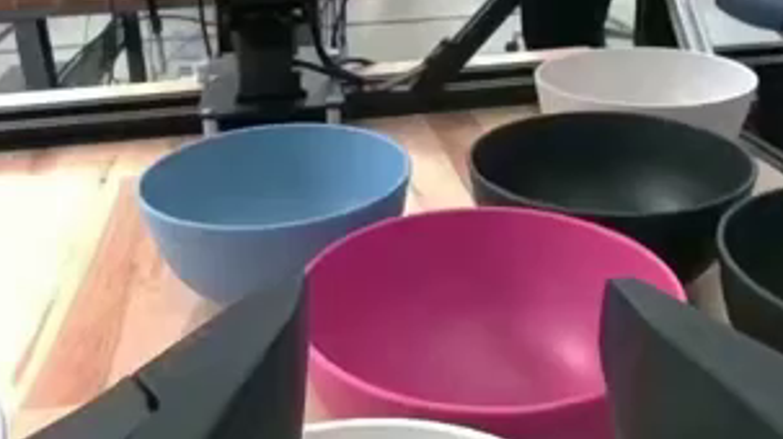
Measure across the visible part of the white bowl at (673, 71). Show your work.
Physical size ≈ 15.3 cm
Opposite edges: (536, 71), (754, 99)
Size in the image = √((754 − 536)² + (99 − 71)²) = 220 px
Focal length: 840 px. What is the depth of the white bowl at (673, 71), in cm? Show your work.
Distance from the camera = focal length × physical size ÷ size in the image = 840 × 15.3 ÷ 220 = 58.4 cm
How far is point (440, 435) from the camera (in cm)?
24.6
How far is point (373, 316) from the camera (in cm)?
38.3
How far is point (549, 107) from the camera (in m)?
0.59
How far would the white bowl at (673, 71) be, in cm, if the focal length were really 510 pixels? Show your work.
Distance from the camera = focal length × physical size ÷ size in the image = 510 × 15.3 ÷ 220 = 35.5 cm
